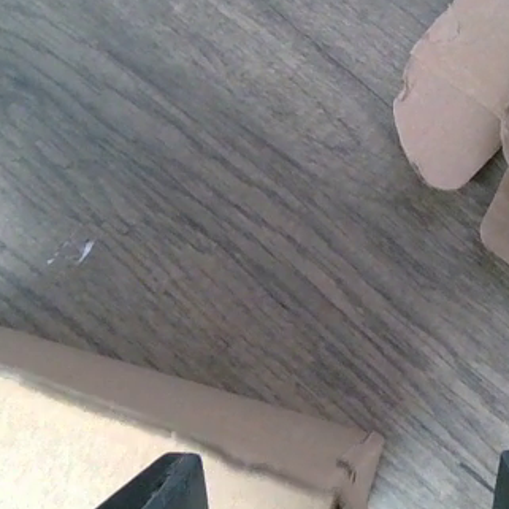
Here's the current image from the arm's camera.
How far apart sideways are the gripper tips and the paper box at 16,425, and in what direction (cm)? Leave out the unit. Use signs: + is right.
-7.5
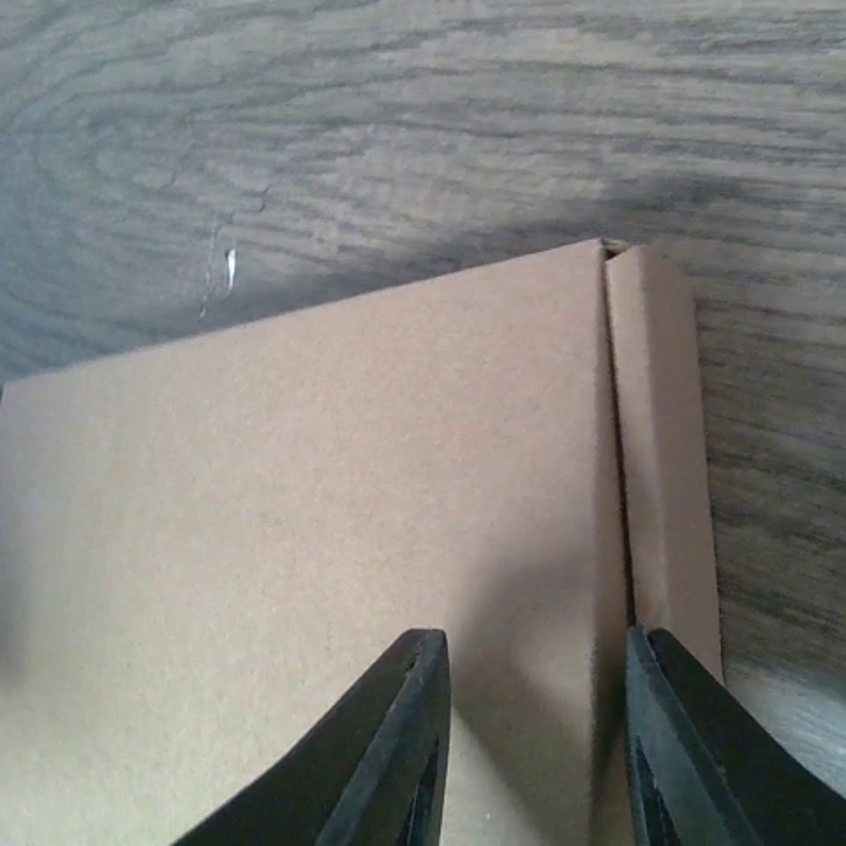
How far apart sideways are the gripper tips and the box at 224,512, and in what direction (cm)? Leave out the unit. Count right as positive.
-7.0
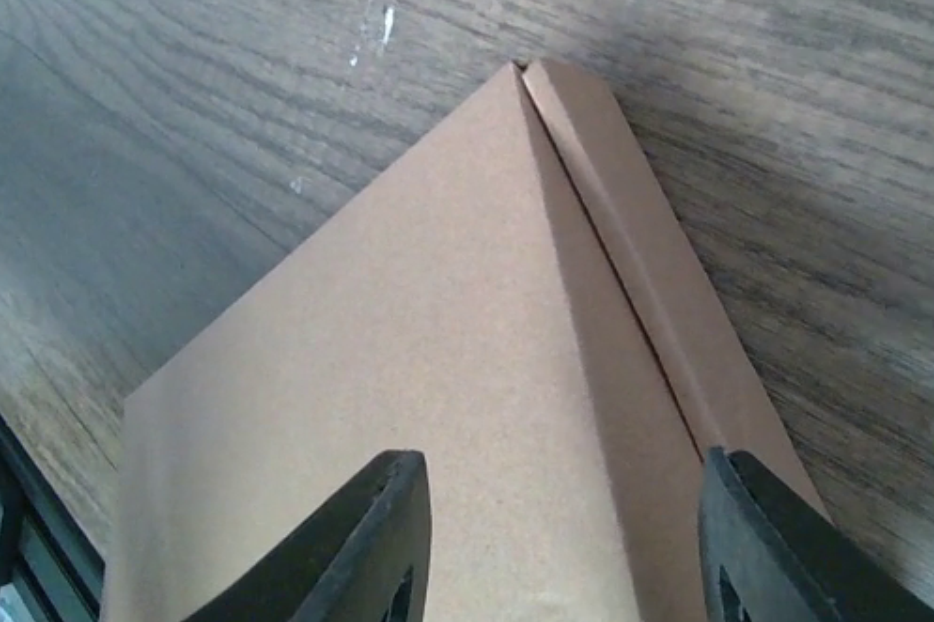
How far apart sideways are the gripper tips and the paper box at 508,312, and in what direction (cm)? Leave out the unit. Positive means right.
-1.0
